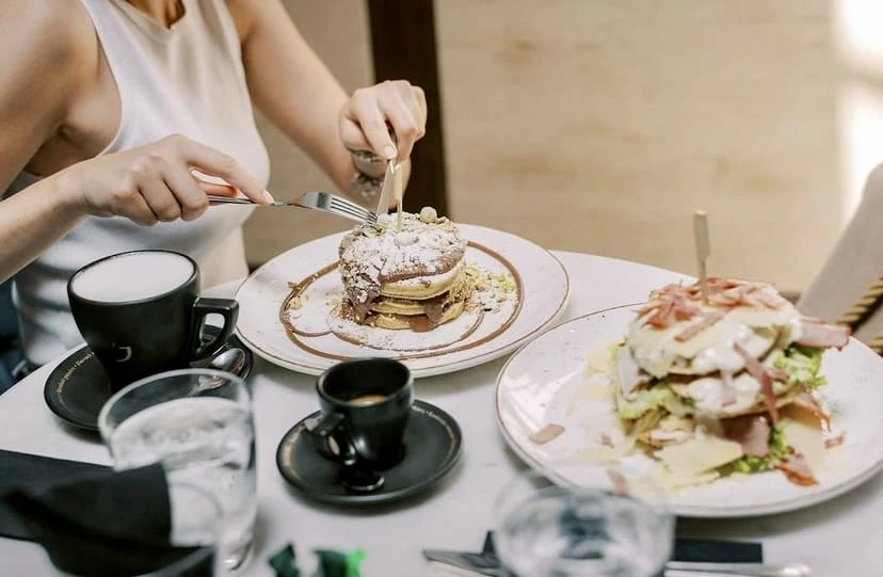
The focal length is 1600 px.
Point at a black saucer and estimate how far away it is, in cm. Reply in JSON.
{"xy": [94, 385], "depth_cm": 112.4}
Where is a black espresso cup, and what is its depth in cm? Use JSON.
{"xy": [146, 313], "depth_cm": 105.6}
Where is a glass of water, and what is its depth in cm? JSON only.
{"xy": [192, 446], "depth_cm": 93.6}
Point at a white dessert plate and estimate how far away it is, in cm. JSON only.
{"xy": [444, 349], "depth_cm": 113.6}
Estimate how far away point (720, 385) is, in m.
0.962
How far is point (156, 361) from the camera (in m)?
1.084
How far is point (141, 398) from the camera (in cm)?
96.4
